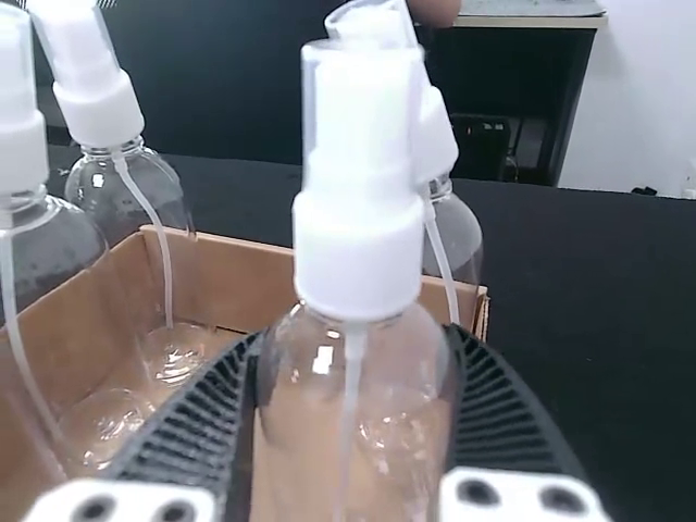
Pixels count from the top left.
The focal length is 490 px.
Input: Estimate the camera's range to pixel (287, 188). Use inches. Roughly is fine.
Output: approx. 15 in
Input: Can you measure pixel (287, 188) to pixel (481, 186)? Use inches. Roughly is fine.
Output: approx. 6 in
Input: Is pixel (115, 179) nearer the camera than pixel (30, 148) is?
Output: no
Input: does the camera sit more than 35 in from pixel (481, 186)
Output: no
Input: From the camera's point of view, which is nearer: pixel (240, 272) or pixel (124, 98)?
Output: pixel (124, 98)
